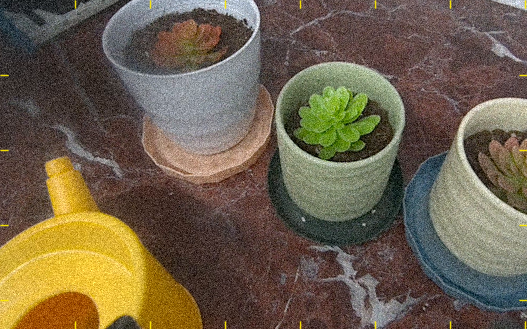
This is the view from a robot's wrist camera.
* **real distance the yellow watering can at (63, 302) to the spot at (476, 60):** 0.462 m
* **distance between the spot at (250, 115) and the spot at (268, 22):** 0.194 m
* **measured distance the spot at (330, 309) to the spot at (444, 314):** 0.090 m
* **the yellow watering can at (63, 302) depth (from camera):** 0.209 m
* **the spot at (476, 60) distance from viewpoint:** 0.410 m
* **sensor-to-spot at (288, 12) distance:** 0.499 m
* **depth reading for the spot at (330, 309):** 0.290 m
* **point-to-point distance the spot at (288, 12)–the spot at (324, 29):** 0.064 m
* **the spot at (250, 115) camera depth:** 0.356 m
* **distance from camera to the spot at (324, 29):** 0.470 m
